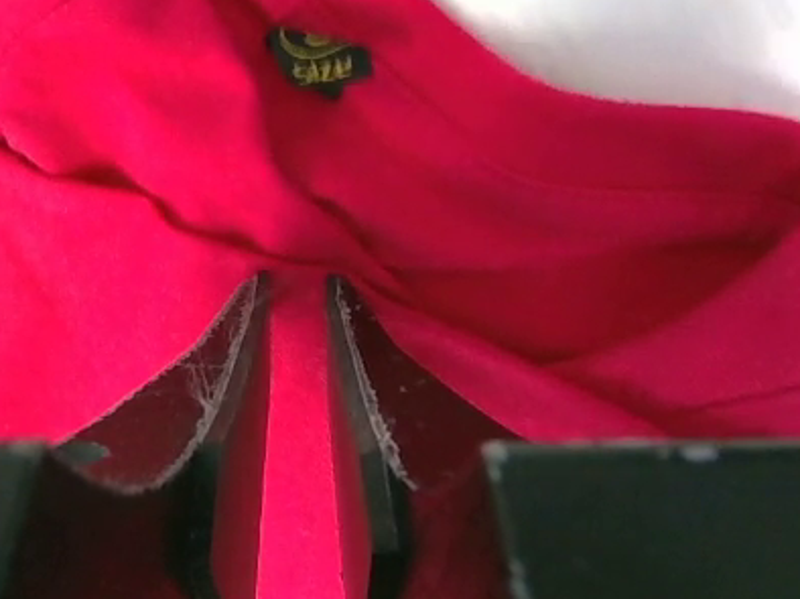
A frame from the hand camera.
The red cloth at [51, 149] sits 5.8 cm from the gripper's fingertips.
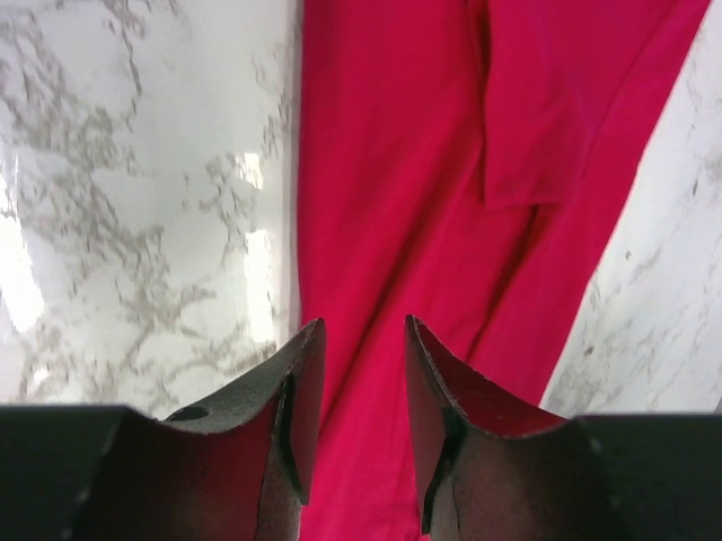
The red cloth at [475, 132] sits 11.1 cm from the gripper's fingertips.
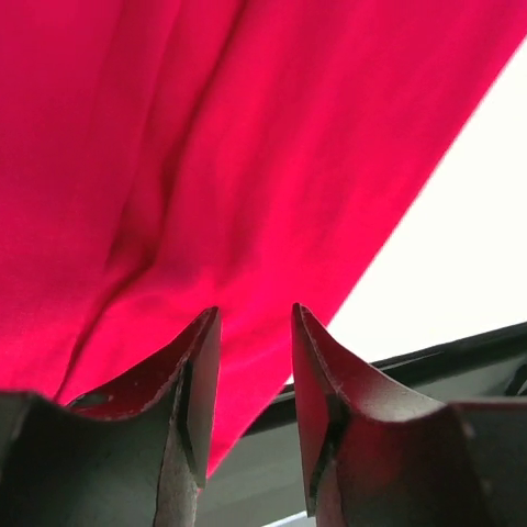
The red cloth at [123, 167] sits 6.5 cm from the gripper's fingertips.
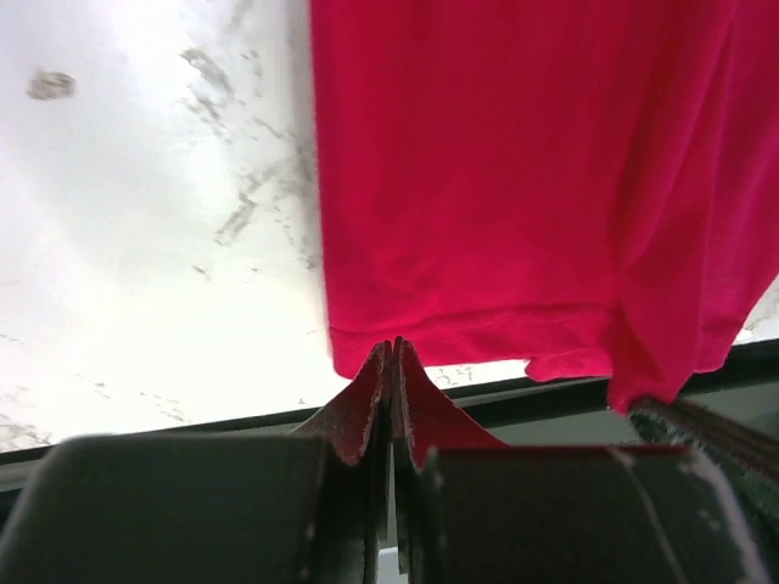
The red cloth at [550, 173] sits 7.6 cm from the gripper's fingertips.
